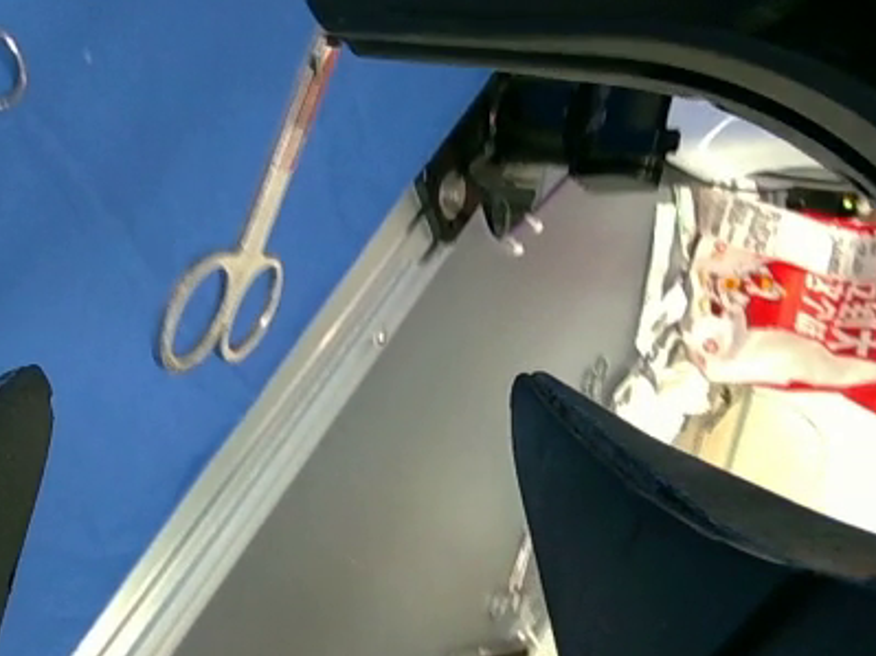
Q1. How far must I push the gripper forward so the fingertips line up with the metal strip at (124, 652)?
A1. Approx. 4.5 centimeters.

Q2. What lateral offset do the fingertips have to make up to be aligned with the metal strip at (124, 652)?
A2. For the metal strip at (124, 652): 8.7 centimeters left.

